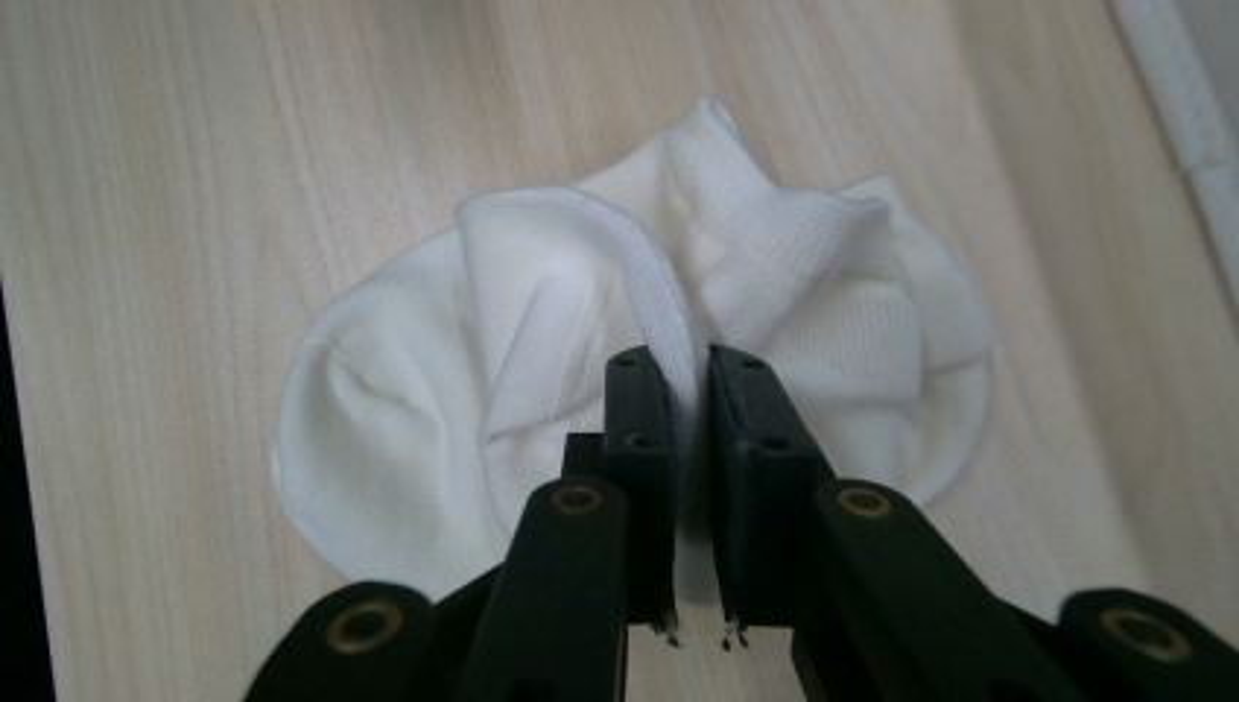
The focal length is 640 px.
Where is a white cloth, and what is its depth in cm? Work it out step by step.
Pixel: (416, 375)
Opposite edges: (281, 407), (960, 270)
Span in the image = sqrt((960 - 281)^2 + (407 - 270)^2) = 693 px
Real span ≈ 14.8 cm
Depth = focal length * real span / span in the image = 640 * 14.8 / 693 = 13.7 cm
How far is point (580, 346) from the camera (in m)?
0.09
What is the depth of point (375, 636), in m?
0.05
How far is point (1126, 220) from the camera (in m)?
0.14
